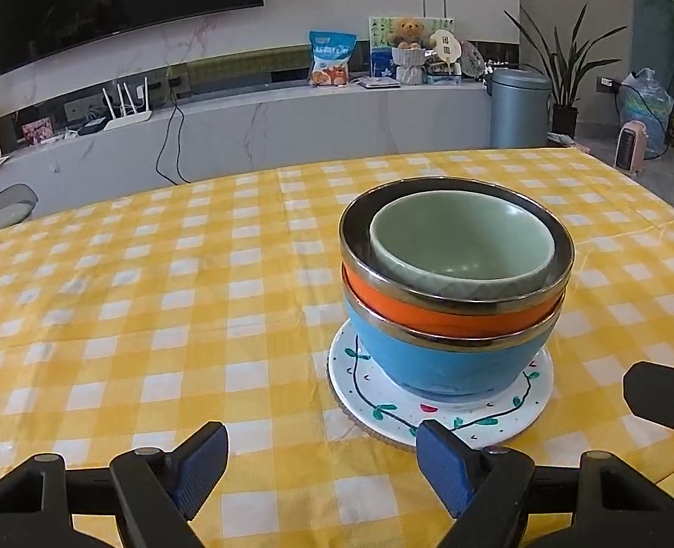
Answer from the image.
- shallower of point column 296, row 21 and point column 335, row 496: point column 335, row 496
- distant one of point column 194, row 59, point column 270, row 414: point column 194, row 59
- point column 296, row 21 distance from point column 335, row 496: 75.5 in
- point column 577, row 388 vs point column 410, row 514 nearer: point column 410, row 514
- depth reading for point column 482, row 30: 72.6 in
